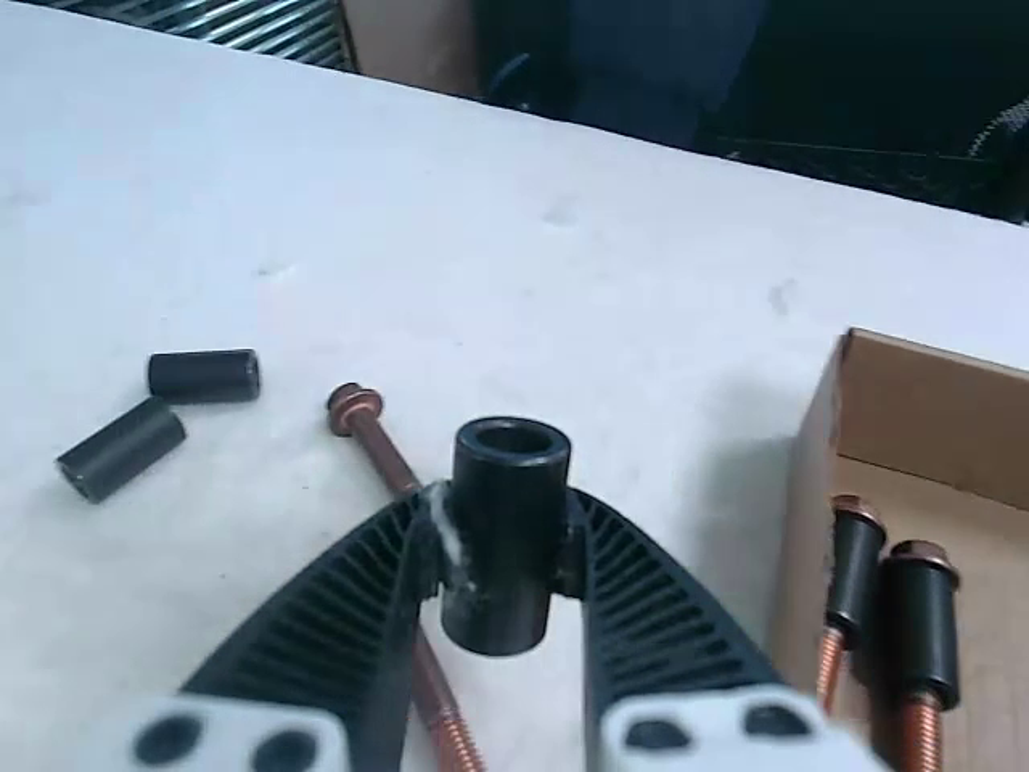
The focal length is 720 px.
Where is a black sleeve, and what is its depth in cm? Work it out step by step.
Position in the image: (510, 468)
Opposite edges: (497, 657), (506, 417)
Span in the image = √((506 - 497)² + (657 - 417)²) = 240 px
Physical span ≈ 4.2 cm
Distance from the camera = focal length · physical span / span in the image = 720 · 4.2 / 240 = 12.6 cm
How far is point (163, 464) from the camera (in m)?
0.24
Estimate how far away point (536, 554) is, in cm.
12.2
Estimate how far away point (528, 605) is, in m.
0.13
